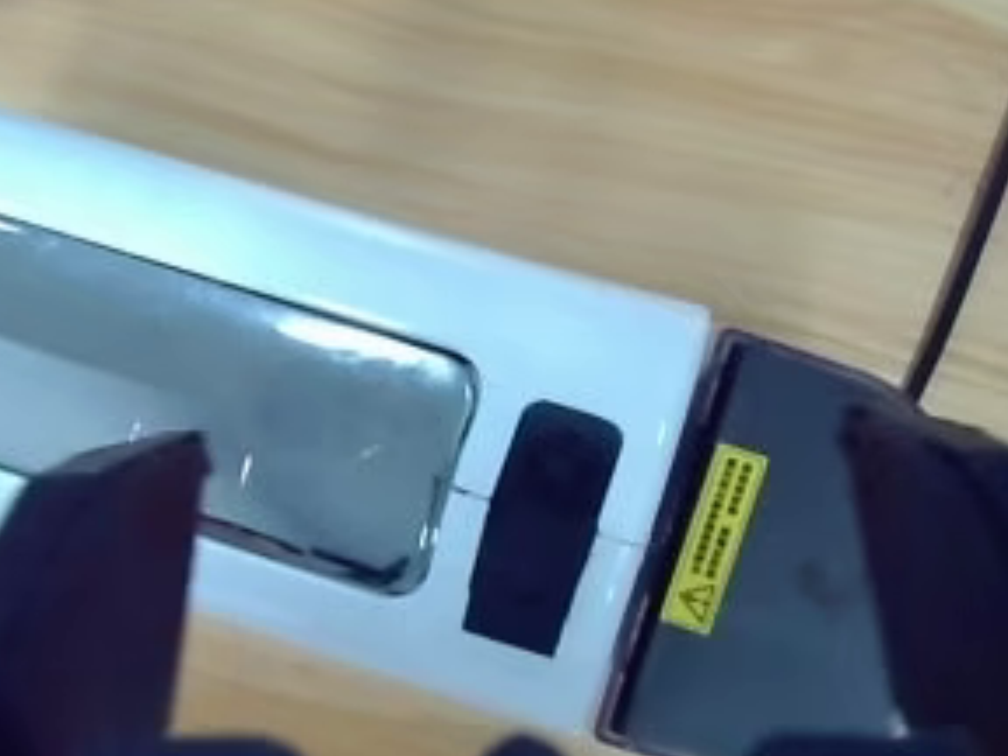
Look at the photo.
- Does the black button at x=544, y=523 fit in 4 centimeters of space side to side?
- Yep.
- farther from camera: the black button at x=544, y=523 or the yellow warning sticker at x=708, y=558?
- It would be the yellow warning sticker.
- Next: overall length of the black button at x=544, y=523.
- Around 4.8 centimeters long.
